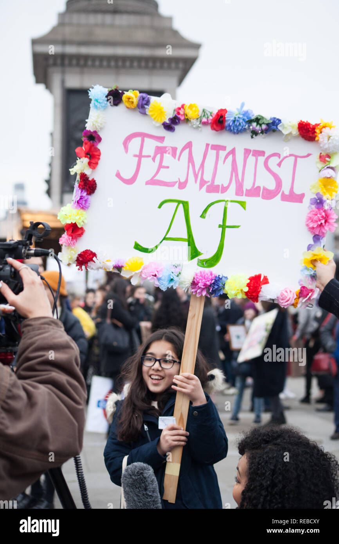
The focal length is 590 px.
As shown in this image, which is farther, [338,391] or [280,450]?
[338,391]

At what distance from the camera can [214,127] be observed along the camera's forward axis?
8.43 feet

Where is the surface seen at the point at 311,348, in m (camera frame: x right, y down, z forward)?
(2.23, 1.21, 9.22)

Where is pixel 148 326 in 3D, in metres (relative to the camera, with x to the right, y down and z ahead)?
(-0.28, 0.71, 7.68)

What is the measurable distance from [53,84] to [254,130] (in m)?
12.0

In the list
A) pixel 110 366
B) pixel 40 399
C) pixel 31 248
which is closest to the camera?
pixel 40 399

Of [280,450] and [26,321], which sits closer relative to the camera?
[26,321]

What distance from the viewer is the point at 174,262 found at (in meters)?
2.51

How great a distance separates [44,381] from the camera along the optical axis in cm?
145

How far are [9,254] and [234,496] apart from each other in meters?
1.11

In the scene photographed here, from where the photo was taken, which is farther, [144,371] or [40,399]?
[144,371]

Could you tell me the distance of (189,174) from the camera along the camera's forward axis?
258 cm

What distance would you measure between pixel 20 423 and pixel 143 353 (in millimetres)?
1354

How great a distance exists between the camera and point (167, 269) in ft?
8.12

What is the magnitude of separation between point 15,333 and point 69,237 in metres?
0.74

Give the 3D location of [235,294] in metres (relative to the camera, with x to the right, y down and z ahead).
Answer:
(0.28, 0.10, 2.50)

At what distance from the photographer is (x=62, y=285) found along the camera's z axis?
4.31m

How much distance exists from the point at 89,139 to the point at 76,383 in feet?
4.42

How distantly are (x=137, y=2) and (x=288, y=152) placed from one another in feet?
43.9

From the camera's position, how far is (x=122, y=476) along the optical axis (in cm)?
195

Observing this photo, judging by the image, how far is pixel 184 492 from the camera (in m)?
2.38

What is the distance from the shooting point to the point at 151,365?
8.57ft

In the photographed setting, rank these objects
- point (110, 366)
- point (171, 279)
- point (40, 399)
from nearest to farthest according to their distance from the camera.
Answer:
point (40, 399), point (171, 279), point (110, 366)
